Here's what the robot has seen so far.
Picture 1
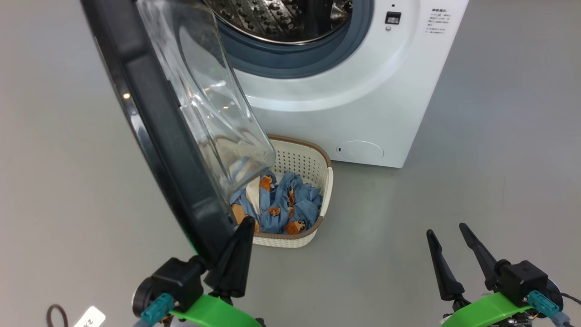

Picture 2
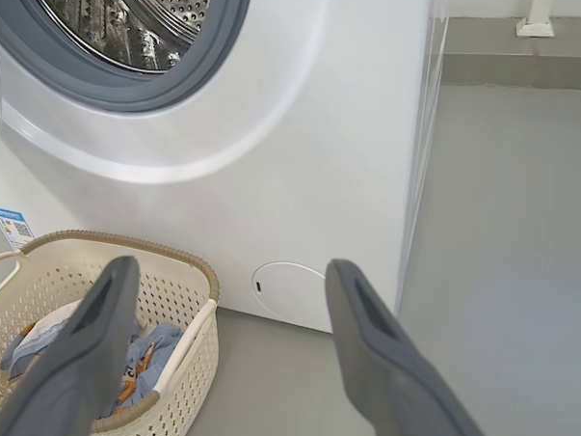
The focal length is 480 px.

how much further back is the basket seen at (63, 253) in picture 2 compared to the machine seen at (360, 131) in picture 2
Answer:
Roughly 7.3 inches
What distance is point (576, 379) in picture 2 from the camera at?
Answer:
Roughly 21.4 inches
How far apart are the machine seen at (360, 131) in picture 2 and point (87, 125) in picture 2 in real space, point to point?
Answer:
Roughly 11.9 inches
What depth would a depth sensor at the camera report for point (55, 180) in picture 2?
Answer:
Roughly 21.6 inches
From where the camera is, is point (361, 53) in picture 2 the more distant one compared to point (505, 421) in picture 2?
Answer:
No
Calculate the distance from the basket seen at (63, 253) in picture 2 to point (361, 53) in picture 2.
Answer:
Roughly 17.3 inches
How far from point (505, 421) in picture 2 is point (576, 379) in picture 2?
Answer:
Roughly 3.7 inches
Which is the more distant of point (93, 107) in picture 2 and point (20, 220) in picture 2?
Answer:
Point (20, 220) in picture 2
